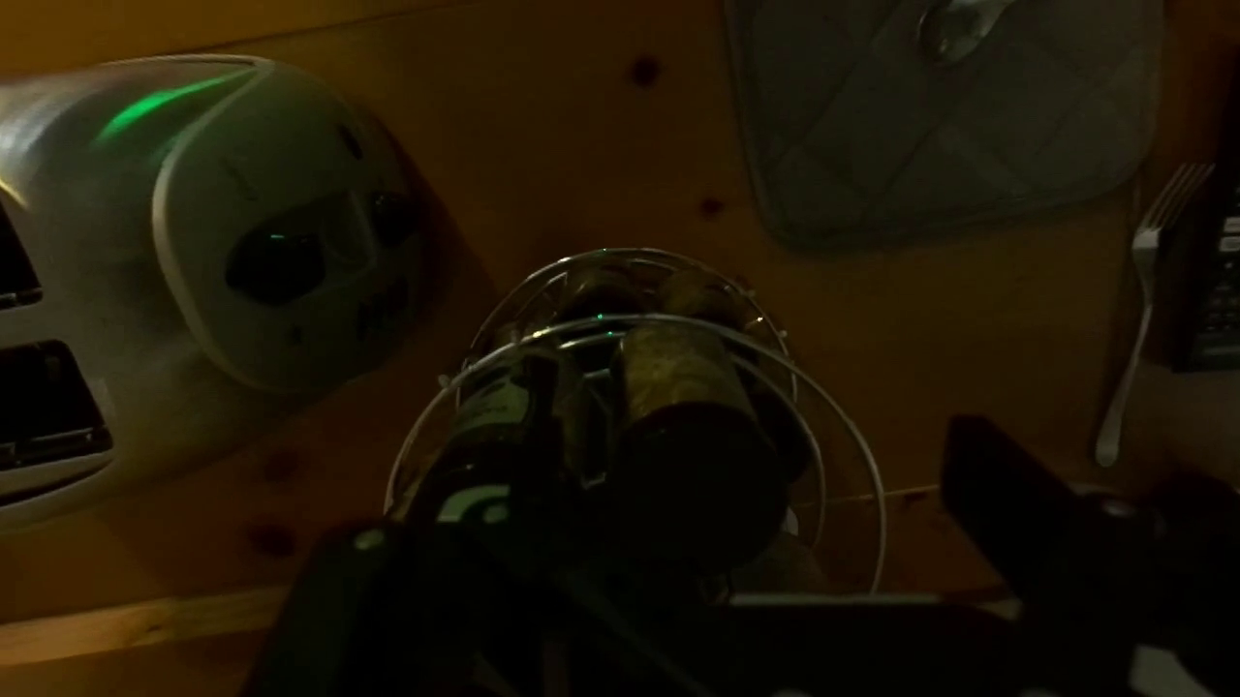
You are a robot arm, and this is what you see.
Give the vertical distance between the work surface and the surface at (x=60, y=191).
0.176 meters
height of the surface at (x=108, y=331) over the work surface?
0.180 meters
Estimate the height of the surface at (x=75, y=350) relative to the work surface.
0.180 meters
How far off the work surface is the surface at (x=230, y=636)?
0.035 meters
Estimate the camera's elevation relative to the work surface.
0.392 meters
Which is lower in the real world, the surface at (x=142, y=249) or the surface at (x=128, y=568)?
the surface at (x=128, y=568)
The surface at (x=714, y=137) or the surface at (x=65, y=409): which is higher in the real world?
the surface at (x=65, y=409)
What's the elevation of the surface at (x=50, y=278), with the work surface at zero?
0.180 meters
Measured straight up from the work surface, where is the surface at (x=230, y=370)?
0.173 meters
